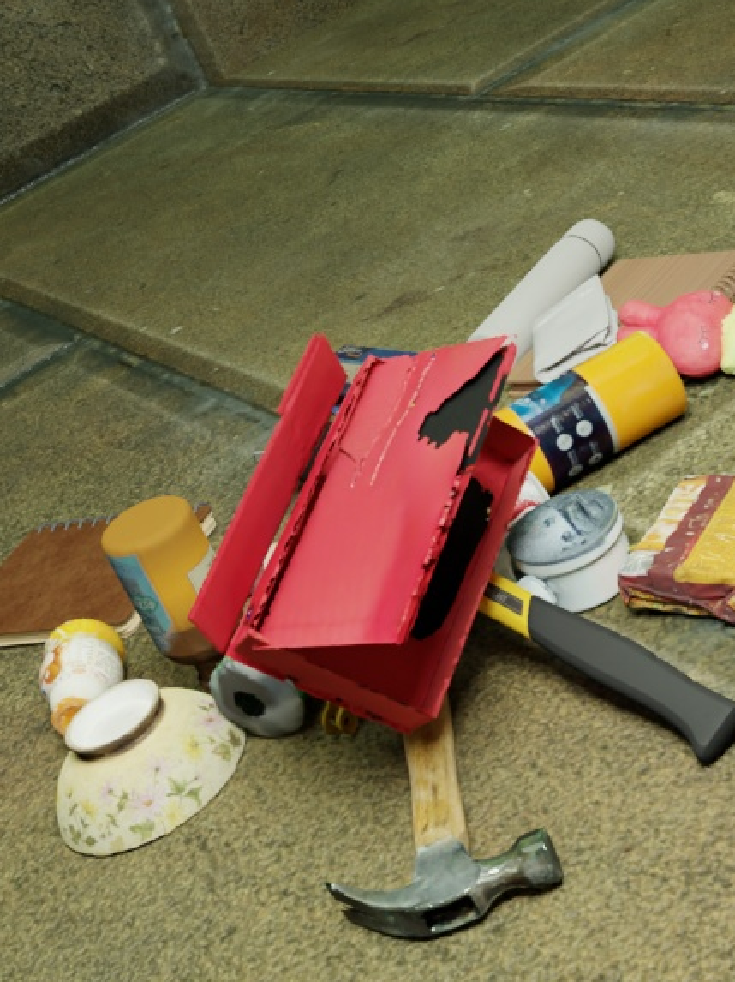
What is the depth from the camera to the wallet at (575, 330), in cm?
138.4
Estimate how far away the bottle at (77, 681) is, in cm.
120.5
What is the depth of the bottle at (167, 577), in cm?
113.7
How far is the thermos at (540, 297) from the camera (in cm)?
150.5
